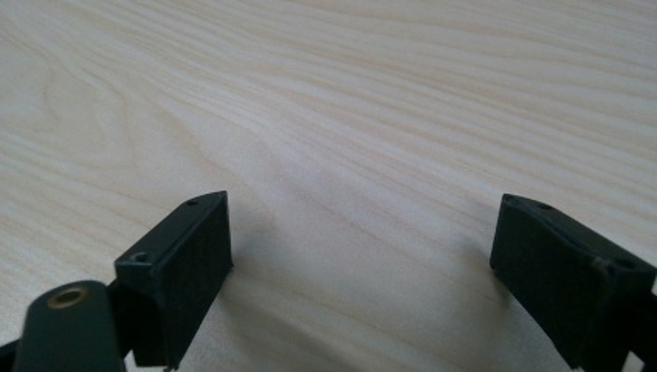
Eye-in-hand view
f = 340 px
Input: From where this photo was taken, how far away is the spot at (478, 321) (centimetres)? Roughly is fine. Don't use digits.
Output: nine centimetres
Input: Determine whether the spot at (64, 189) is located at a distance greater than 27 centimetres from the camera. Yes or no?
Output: no
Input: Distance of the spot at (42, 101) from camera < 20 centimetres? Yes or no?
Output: yes
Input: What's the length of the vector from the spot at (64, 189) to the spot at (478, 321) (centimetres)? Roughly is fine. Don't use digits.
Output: fourteen centimetres
